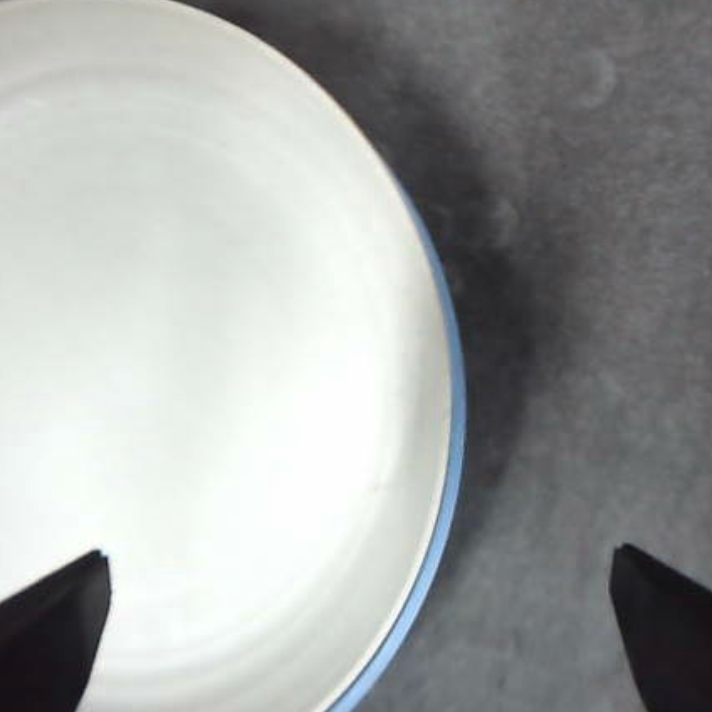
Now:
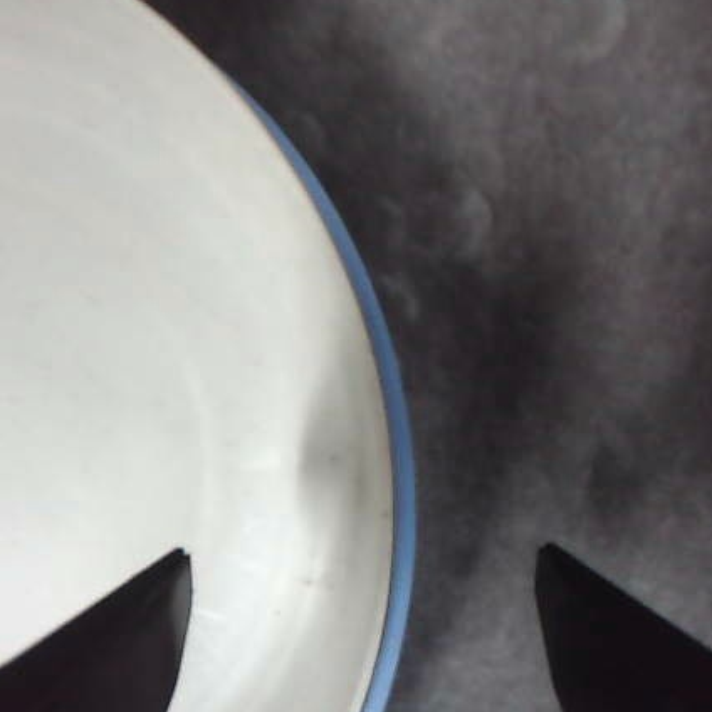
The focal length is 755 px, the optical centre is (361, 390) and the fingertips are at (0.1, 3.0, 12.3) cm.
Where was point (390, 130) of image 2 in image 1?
[443, 155]
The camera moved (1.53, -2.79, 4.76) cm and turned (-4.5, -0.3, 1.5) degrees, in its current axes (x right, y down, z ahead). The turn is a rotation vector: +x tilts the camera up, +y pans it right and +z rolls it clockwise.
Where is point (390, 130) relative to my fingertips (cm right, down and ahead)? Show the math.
Same point in image 1: (443, 155)
Lens distortion: small
Without the rotation = (443, 155) rotated by (4.5, 0.3, -1.5) degrees = (442, 86)
Disparity in x = 442 − 390 = 52 px
Pixels from centre = 442 − 361 = 81 px
Depth = (focal length × move right − pixels from centre × move ahead) ÷ disparity = (755 × 1.53 − 81 × 4.76) ÷ 52 = (1155.15 − 385.56) ÷ 52 = 769.59 ÷ 52 = 14.8 cm
Right of the camera = (x − centre x) × depth ÷ focal length = (390 − 361) × 14.8 ÷ 755 = 0.6 cm
Down from the camera = (y − centre y) × depth ÷ focal length = (130 − 390) × 14.8 ÷ 755 = -5.1 cm
From the fingertips = (right, down, depth) − fingertips = (0.6, -5.1, 14.8) − (0.1, 3.0, 12.3) = (0.5, -8.1, 2.5) cm
Between the fingers? no
